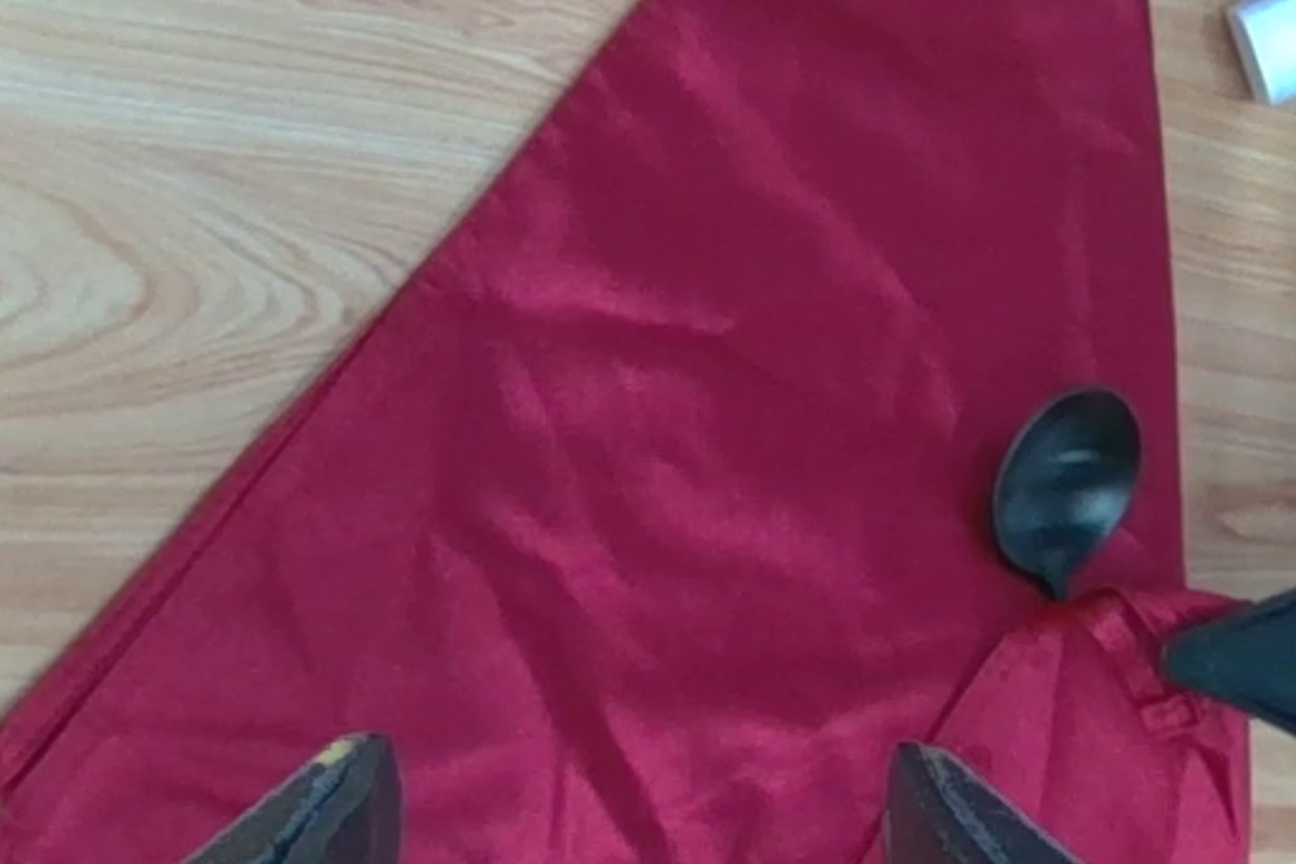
What's the grasp width for the black spoon at (1067, 476)? Reply in plain English.
=> 0.053 meters wide.
What distance separates the cloth at (594, 557) from the camera? Reply in plain English.
=> Its depth is about 0.397 meters.
Estimate the distance that separates the cloth at (594, 557) and the black spoon at (1067, 476). Reply in plain English.
=> Just about 0.133 meters.
Find the depth of the black spoon at (1067, 476). Reply in plain English.
=> About 0.437 meters.
